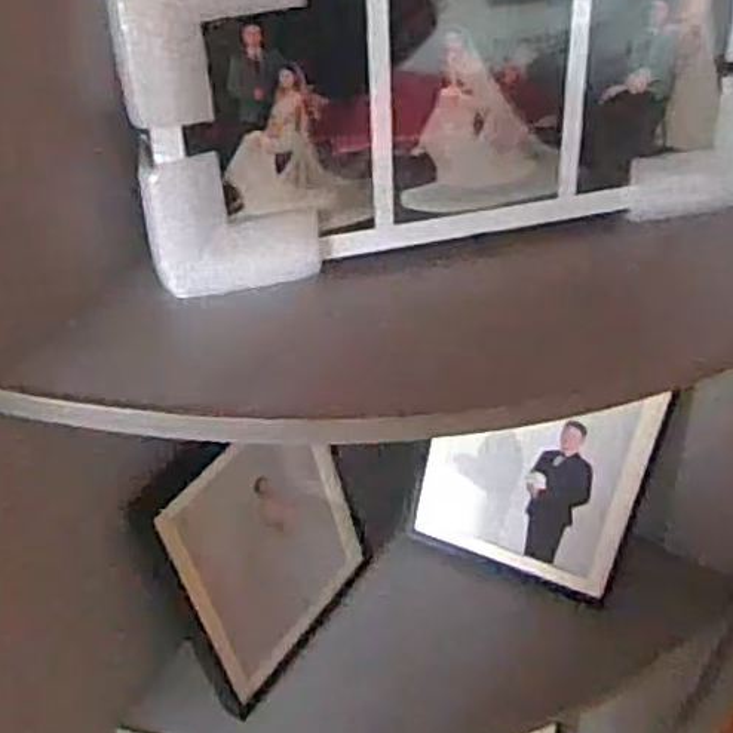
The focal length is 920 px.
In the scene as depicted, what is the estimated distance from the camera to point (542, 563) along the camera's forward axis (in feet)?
2.953

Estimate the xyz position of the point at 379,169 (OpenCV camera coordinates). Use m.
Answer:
(0.007, -0.118, 0.548)

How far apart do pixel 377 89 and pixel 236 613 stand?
0.471 m

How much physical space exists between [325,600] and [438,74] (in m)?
0.532

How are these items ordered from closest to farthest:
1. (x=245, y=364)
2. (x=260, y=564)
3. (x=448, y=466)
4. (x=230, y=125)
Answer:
(x=230, y=125), (x=245, y=364), (x=260, y=564), (x=448, y=466)

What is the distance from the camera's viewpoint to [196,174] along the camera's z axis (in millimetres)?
517

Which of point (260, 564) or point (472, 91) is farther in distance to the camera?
point (260, 564)

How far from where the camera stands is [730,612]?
995 millimetres

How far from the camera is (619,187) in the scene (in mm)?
601

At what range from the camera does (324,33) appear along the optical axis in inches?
19.54

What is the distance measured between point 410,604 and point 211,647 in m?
0.225

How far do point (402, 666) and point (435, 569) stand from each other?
0.098 meters

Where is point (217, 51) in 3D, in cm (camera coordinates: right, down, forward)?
(-8.0, -16.9, 48.5)

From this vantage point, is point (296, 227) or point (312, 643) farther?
point (312, 643)

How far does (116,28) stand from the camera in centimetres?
46.4

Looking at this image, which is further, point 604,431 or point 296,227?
point 604,431

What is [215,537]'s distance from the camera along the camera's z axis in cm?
74.7

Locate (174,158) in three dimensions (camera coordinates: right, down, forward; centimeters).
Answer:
(-10.8, -11.7, 50.8)

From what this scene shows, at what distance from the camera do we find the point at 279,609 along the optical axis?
0.841 m

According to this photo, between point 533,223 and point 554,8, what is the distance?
0.132m

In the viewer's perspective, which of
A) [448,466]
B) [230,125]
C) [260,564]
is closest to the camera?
[230,125]

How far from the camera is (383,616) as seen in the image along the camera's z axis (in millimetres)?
909

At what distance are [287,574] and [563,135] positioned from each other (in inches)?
18.35
